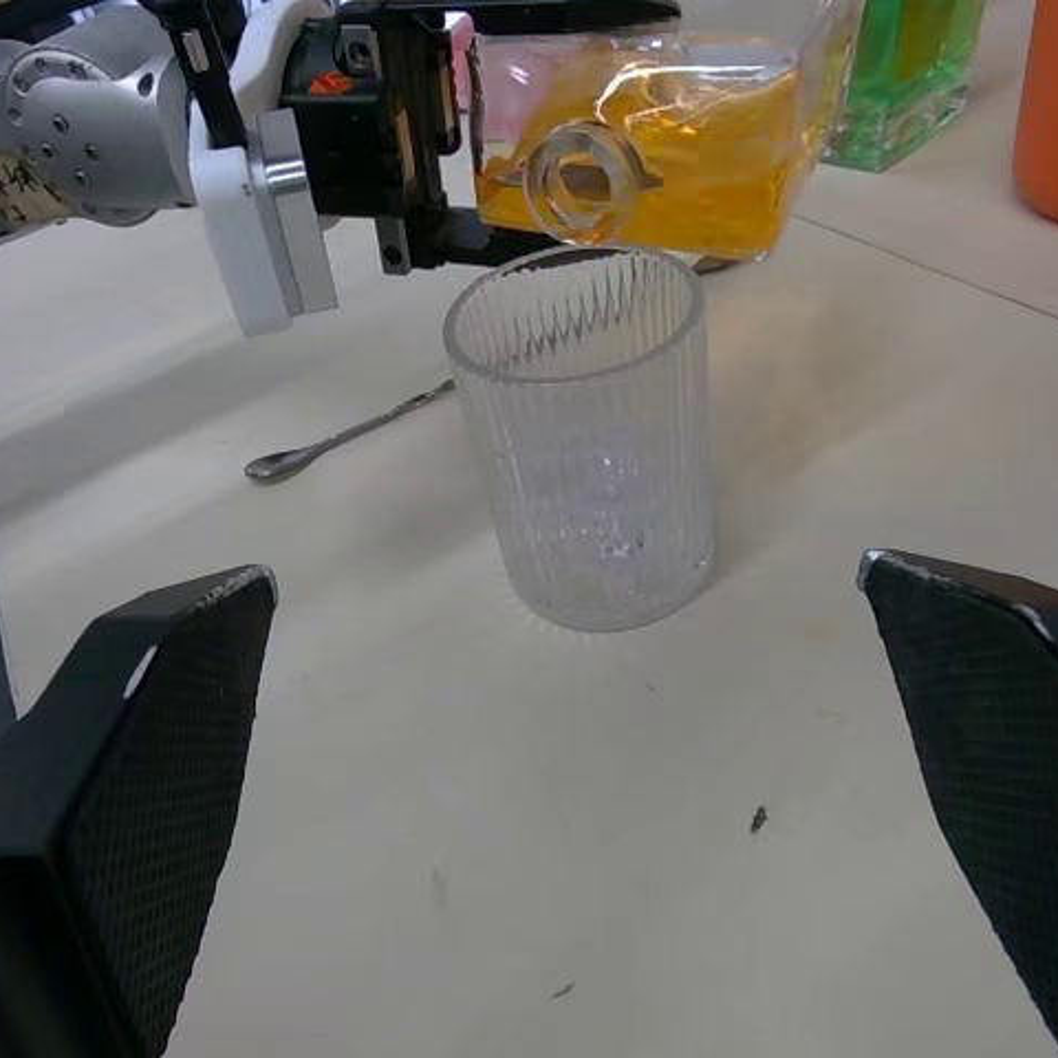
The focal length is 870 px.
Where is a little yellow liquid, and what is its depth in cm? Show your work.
Location: (710, 120)
Edge pixels: (524, 122), (816, 153)
Span in pixels = √((816 − 524)² + (153 − 122)²) = 294 px
Actual span ≈ 8.1 cm
Depth = focal length × actual span / span in pixels = 870 × 8.1 / 294 = 24.0 cm
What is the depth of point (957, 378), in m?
0.31
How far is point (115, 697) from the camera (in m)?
0.07
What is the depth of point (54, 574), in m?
0.33
